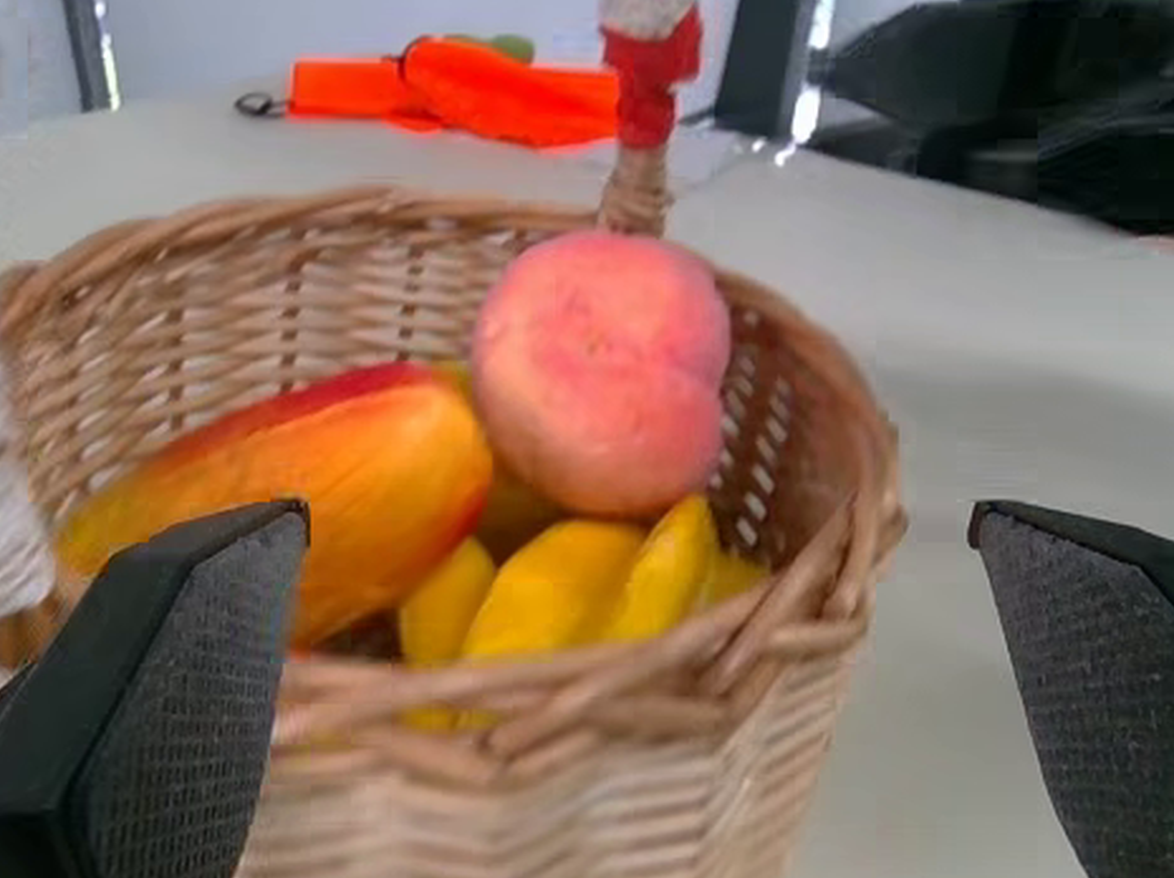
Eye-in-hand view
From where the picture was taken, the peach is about 224 millimeters away.
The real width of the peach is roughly 57 millimeters.
